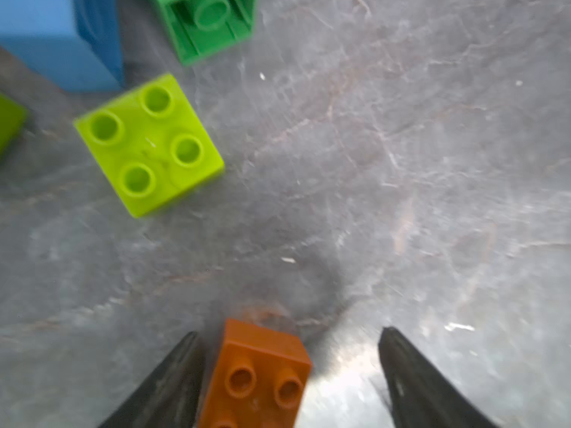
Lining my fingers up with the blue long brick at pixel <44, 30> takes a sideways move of 6 cm left.
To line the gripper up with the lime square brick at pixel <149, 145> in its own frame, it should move 4 cm left and 7 cm up.
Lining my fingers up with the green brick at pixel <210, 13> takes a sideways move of 3 cm left.
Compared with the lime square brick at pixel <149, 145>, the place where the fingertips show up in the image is lower.
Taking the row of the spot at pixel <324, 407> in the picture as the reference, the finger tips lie above it.
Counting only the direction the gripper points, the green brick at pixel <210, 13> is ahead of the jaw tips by 4 cm.
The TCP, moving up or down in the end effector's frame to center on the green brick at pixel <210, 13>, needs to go 10 cm up.
